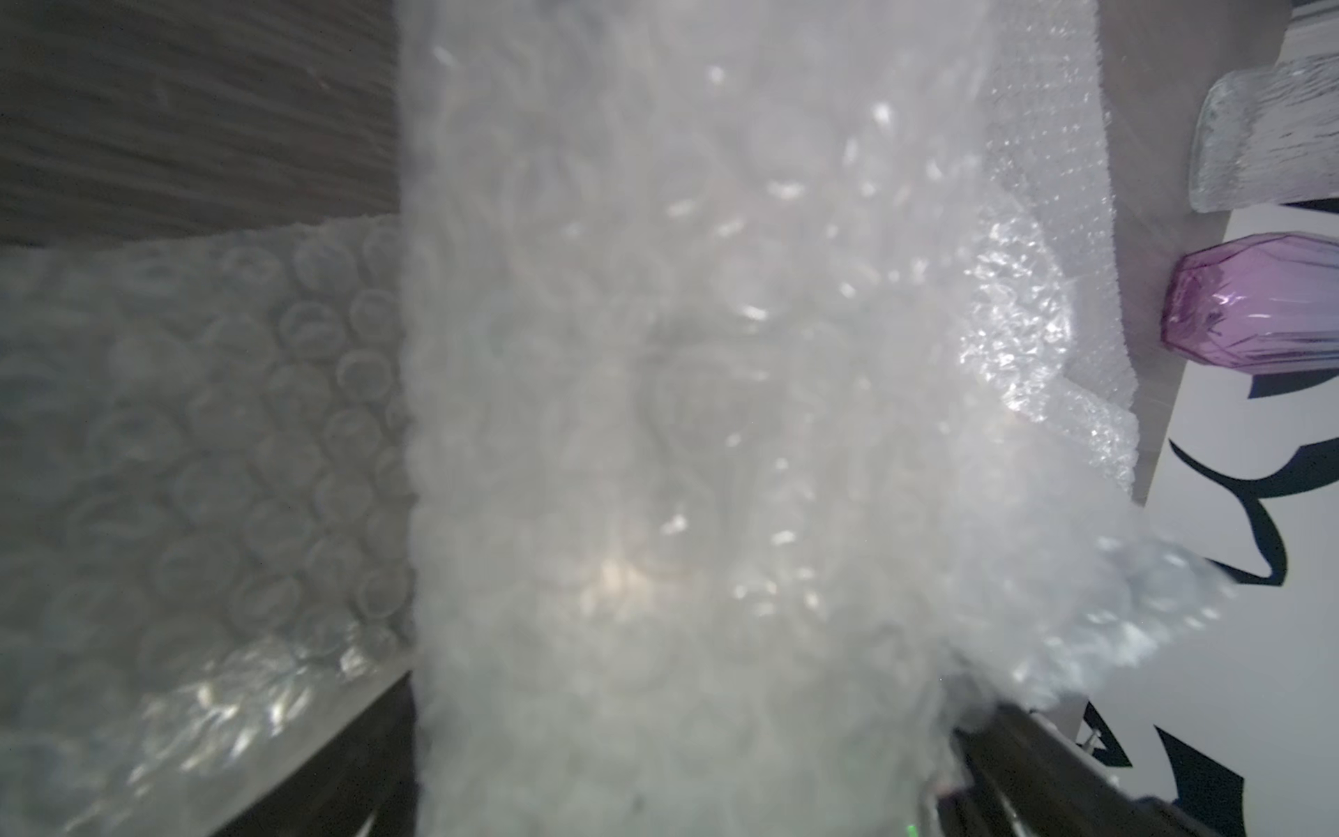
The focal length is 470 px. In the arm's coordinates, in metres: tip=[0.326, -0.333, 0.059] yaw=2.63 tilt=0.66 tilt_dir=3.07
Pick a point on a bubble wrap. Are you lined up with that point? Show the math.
Bubble wrap: at (206, 489)
Where the gripper would land if it went straight down: (606, 583)
Gap right in the picture ≈ -0.070 m
Gap up in the picture ≈ 0.041 m
Picture right, in the arm's axes = (cos(yaw), sin(yaw)) = (cos(2.63), sin(2.63)) = (-0.872, 0.490)
Picture up, in the arm's axes = (-sin(yaw), cos(yaw)) = (-0.490, -0.872)
Move = gap right · picture right + gap up · picture up = -0.070 · (-0.872, 0.490) + 0.041 · (-0.490, -0.872) = (0.041, -0.070) m
Goal = tip + move = (0.326, -0.333) + (0.041, -0.070) = (0.367, -0.403) m
Distance to move = √(0.041² + (-0.070)²) = 0.081 m
Lined up (within 0.02 m)? 0.081 ≥ 0.02, so no
